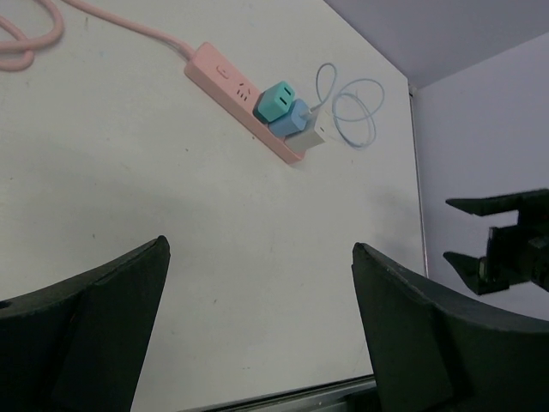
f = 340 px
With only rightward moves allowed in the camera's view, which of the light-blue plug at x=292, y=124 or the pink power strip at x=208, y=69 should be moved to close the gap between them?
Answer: the pink power strip
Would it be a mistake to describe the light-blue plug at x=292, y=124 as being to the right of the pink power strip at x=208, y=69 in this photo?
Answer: no
